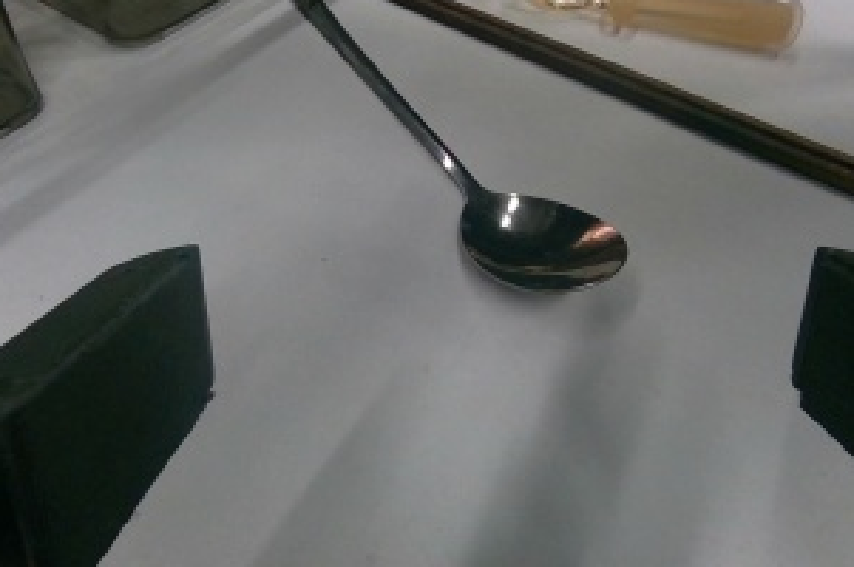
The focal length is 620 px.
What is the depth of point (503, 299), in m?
0.163
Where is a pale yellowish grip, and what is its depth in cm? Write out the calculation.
Pixel: (739, 21)
Edge pixels: (609, 7), (798, 28)
Size in the image = √((798 − 609)² + (28 − 7)²) = 190 px
True size ≈ 8.0 cm
Distance = focal length × true size / size in the image = 620 × 8.0 / 190 = 26.1 cm
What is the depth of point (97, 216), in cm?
16.1
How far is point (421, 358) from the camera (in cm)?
14.9
